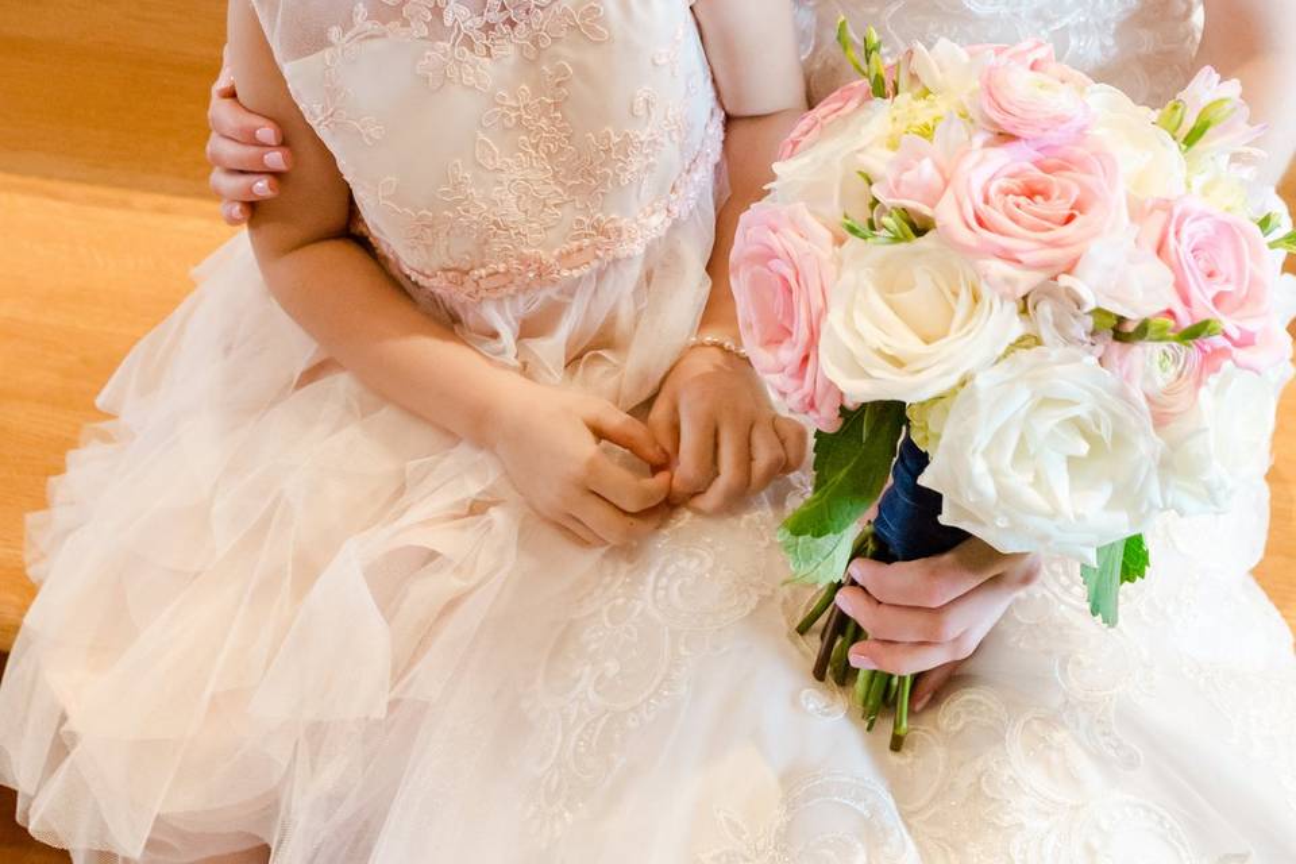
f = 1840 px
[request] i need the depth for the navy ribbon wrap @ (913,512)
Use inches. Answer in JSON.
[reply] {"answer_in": 29.6}
